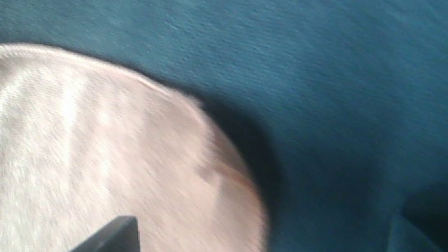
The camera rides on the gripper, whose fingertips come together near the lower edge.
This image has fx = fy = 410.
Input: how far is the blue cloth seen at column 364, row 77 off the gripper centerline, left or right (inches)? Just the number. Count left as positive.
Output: -1
